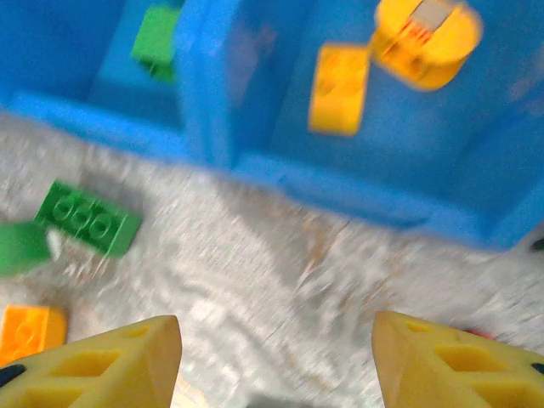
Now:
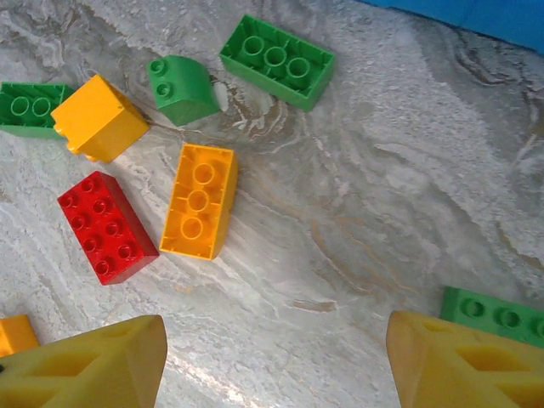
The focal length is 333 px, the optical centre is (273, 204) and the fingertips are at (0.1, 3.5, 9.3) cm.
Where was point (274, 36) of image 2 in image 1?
[81, 196]
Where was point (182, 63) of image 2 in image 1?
[7, 226]
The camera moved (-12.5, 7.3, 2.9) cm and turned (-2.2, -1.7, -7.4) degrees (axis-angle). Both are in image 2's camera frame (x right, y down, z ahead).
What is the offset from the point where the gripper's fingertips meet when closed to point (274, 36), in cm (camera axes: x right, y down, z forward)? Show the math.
In image 1: (81, 196)
Lens distortion: small
Corrected for the turn = (81, 196) rotated by (2.2, 1.7, 7.4) degrees = (97, 160)
Shift in x = 97 − 274 = -177 px
Pixels from centre = 97 − 273 = -176 px
Depth = (focal length × move right − pixels from centre × move ahead) ÷ shift = (333 × (-12.5) − (-176) × 2.9) ÷ (-177) = (-4162.5 − (-510.4)) ÷ (-177) = -3652.1 ÷ (-177) = 20.6 cm
Right of the camera = (x − centre x) × depth ÷ focal length = (274 − 273) × 20.6 ÷ 333 = 0.1 cm
Down from the camera = (y − centre y) × depth ÷ focal length = (36 − 204) × 20.6 ÷ 333 = -10.4 cm
Offset = (right, down, depth) − fingertips = (0.1, -10.4, 20.6) − (0.1, 3.5, 9.3) = (0.0, -13.9, 11.3) cm
Between the fingers? no
